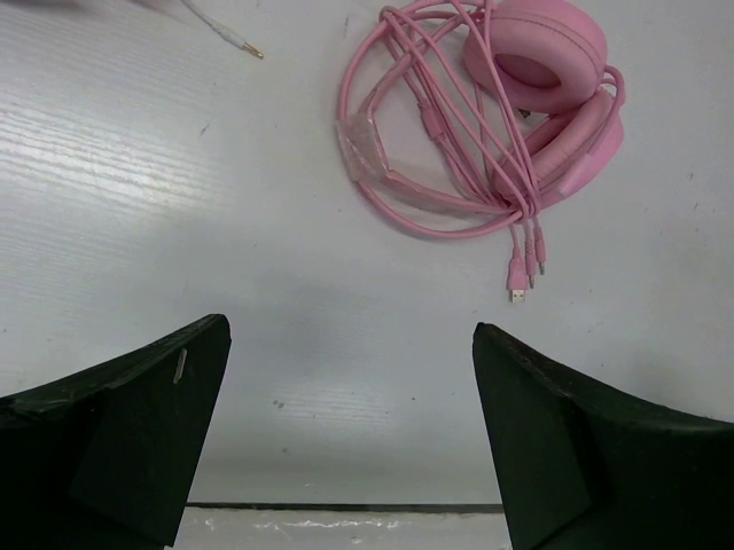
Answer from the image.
Prompt: what is distance of the surface at (219, 469) to the camera
In m, please.
Response: 0.342

Prompt: Work out how far the surface at (72, 386) is from the camera's viewpoint. In m, please.
Response: 0.086

Prompt: If you measured from the camera, would the surface at (56, 102) or the surface at (368, 379) be closer?
Response: surface at (56, 102)

